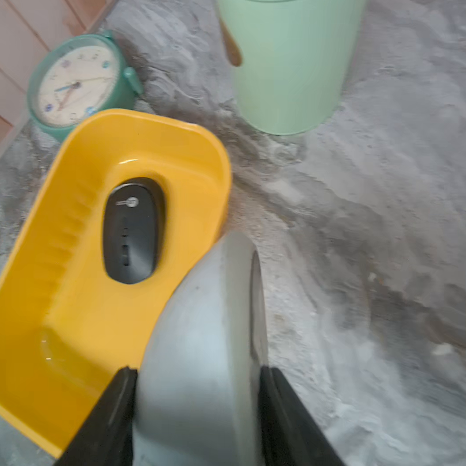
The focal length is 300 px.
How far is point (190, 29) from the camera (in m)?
0.369
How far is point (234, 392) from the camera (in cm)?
6.7
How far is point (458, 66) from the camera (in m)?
0.269
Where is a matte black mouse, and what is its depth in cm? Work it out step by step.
Position in the image: (134, 215)
Opposite edges: (128, 283), (138, 178)
Span in pixels = sqrt((138 - 128)^2 + (283 - 178)^2) = 105 px
Physical span: about 9.5 cm
Depth = focal length * physical span / span in pixels = 300 * 9.5 / 105 = 27.1 cm
